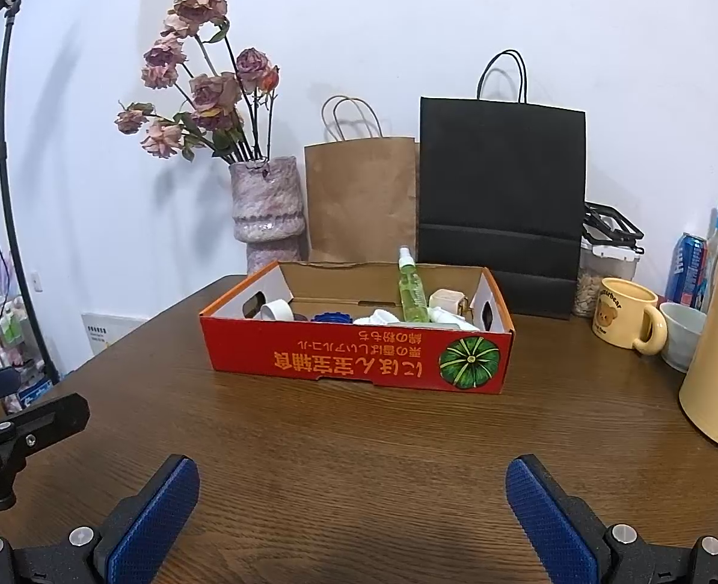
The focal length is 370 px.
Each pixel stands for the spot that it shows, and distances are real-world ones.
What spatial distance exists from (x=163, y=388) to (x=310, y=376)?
0.564ft

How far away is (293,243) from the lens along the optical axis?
26.31 inches

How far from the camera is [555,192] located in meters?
0.47

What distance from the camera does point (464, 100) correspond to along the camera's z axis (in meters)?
0.48

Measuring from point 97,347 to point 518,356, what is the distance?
1327 millimetres

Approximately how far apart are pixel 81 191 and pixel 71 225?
14.0 cm

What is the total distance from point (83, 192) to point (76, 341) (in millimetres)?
622

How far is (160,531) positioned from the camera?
0.07 meters

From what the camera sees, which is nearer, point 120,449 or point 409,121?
point 120,449

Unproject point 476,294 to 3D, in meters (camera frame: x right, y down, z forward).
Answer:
(0.173, 0.000, 0.527)

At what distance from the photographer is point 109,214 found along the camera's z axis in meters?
0.87

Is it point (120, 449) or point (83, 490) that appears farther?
point (120, 449)

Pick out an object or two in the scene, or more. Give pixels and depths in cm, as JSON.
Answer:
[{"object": "white tape roll", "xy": [276, 309], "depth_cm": 45.3}, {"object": "green spray bottle", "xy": [412, 294], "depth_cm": 48.3}, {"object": "red cardboard box", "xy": [353, 357], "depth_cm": 35.5}]

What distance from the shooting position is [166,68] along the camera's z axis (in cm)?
50.7

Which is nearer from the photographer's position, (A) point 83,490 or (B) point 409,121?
(A) point 83,490

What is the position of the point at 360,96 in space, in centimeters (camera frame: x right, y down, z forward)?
(0.4, -35.7, 60.6)

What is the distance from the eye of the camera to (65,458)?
0.25 m

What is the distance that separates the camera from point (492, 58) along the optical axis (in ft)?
1.68
